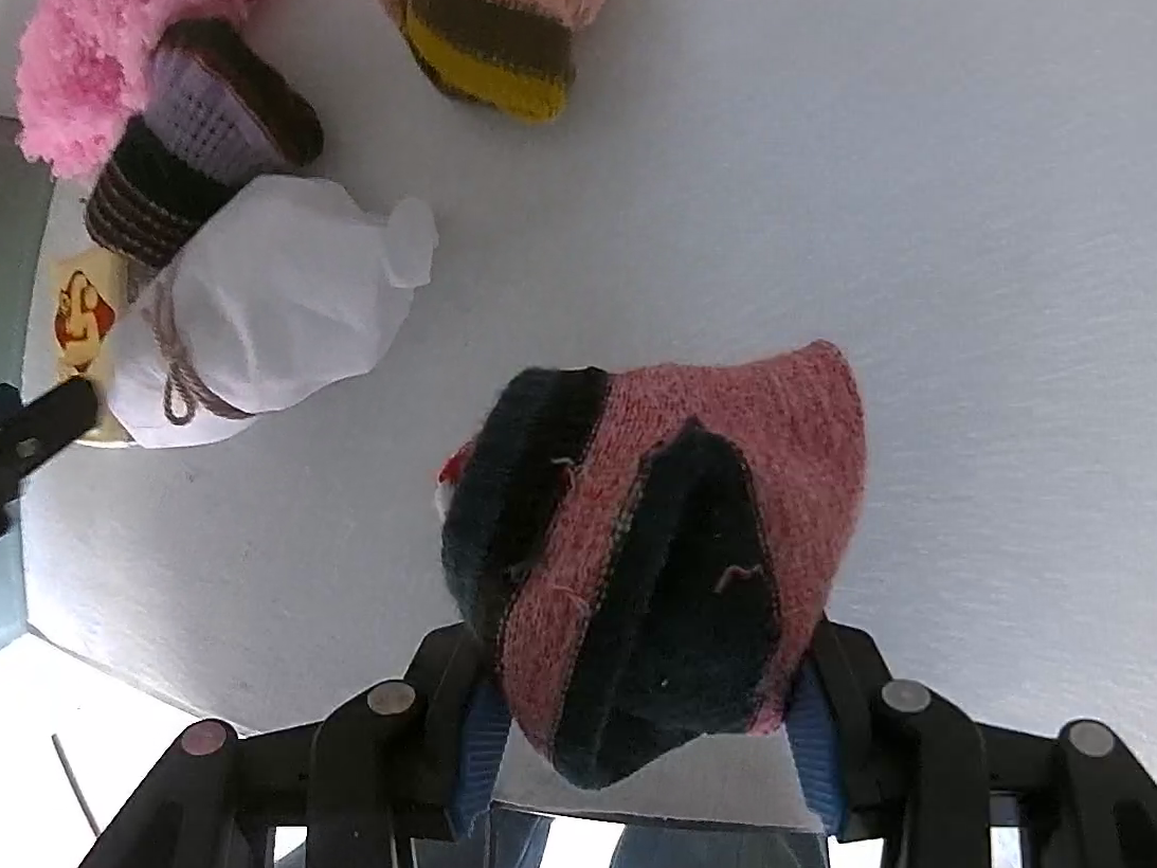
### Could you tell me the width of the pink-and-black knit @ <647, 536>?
5.5 centimetres

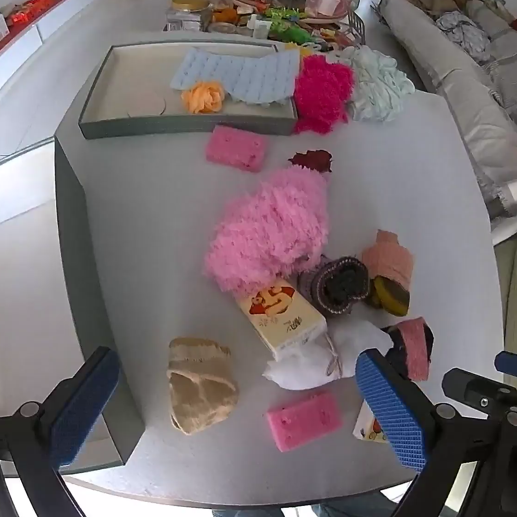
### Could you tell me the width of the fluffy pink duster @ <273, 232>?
9.9 centimetres

